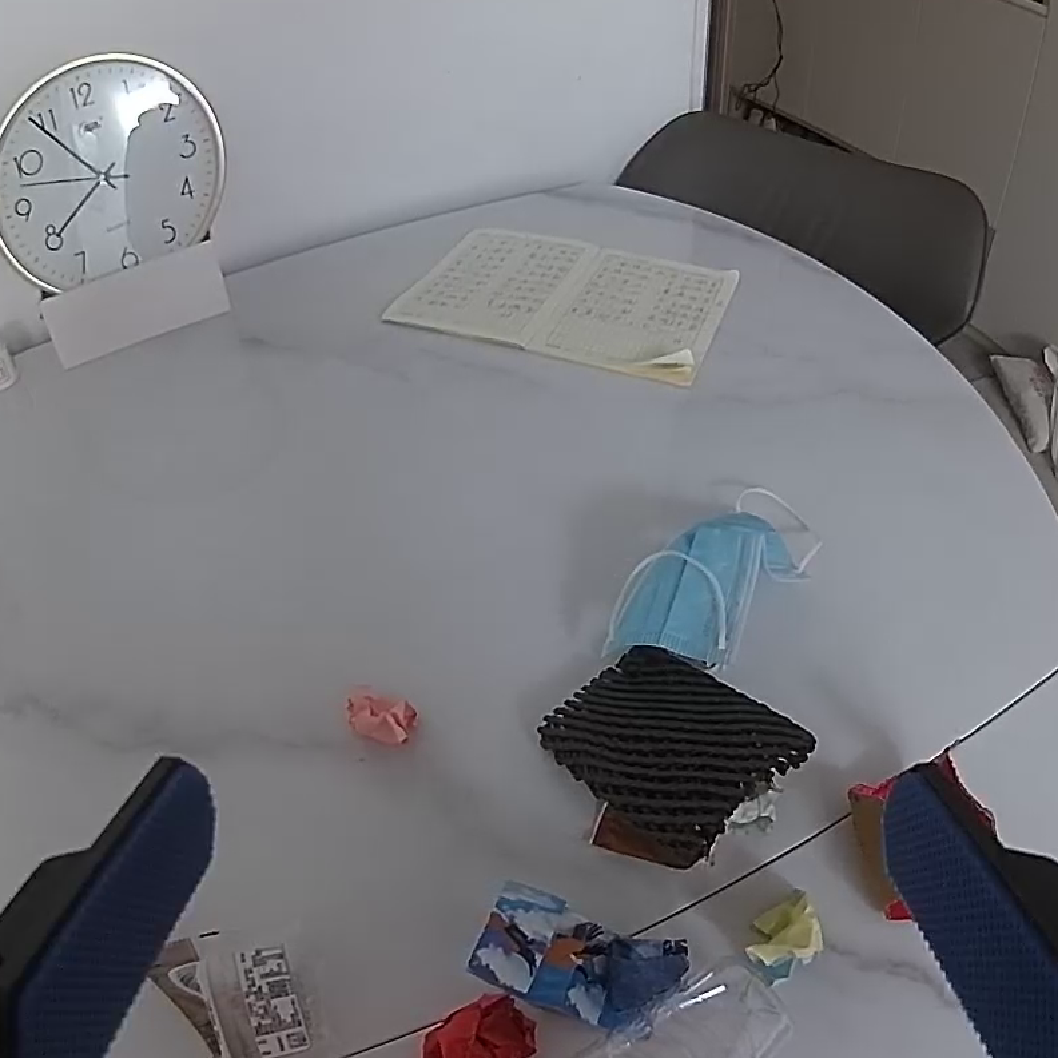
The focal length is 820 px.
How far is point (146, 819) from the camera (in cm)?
9.4
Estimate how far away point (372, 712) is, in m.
0.46
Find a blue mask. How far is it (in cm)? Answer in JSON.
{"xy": [701, 585], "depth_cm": 47.5}
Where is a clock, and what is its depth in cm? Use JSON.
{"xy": [107, 171], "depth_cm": 67.2}
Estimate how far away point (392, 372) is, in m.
0.71
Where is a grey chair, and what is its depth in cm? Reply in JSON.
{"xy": [815, 211], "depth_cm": 88.1}
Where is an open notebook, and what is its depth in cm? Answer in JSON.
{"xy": [561, 305], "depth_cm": 76.9}
